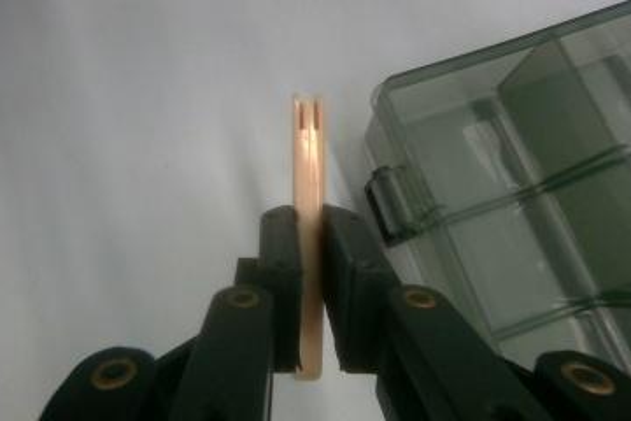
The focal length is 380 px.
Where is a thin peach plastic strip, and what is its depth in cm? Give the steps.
Pixel: (307, 176)
Edges: (308, 100), (311, 379)
Size in pixels = √((311 - 308)² + (379 - 100)²) = 279 px
Actual size ≈ 6.8 cm
Depth = focal length × actual size / size in pixels = 380 × 6.8 / 279 = 9.3 cm
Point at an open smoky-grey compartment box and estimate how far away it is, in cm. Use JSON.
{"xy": [533, 176], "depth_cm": 16.0}
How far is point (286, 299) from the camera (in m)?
0.072
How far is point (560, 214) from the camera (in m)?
0.155
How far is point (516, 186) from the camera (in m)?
0.160
